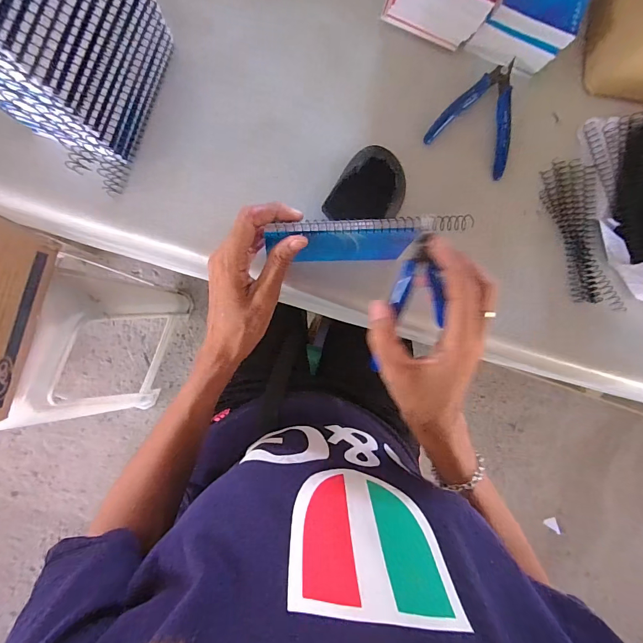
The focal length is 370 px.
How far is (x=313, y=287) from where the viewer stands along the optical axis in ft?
1.25

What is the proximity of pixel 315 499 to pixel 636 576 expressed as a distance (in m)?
1.47

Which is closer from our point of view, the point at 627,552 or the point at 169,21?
the point at 169,21

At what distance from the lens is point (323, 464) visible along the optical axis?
301mm

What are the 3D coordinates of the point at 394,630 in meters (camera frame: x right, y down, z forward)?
(0.036, 0.151, 0.183)

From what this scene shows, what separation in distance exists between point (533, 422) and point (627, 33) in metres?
1.10

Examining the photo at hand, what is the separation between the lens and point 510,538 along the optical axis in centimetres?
33.4

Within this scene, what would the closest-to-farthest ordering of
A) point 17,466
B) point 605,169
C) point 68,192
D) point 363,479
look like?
1. point 363,479
2. point 68,192
3. point 605,169
4. point 17,466

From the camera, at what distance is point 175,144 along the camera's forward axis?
1.202ft

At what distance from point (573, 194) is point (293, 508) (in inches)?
16.38

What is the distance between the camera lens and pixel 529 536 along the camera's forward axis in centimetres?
115.0

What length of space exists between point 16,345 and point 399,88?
59.7cm

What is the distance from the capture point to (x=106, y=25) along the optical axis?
0.893ft

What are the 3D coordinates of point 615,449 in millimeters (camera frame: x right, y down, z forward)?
(900, 392, 1149)

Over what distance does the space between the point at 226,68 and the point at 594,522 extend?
1505 mm

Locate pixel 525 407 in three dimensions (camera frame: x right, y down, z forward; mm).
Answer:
(653, 277, 1203)

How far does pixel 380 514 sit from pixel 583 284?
319mm

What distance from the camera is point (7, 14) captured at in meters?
0.20

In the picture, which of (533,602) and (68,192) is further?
(68,192)

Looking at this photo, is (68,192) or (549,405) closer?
(68,192)

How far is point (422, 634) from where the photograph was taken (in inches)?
7.30

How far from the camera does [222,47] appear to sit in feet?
1.27

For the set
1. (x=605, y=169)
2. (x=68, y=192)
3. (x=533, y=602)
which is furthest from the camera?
(x=605, y=169)
